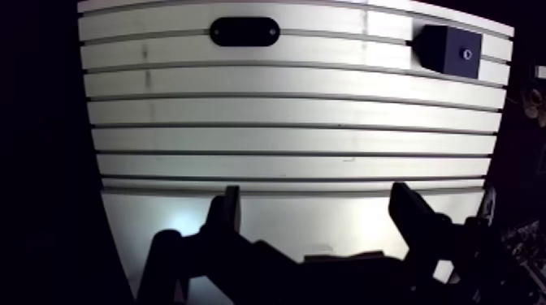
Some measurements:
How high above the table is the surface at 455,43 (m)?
0.074
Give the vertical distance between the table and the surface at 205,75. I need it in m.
0.000
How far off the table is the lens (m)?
0.482
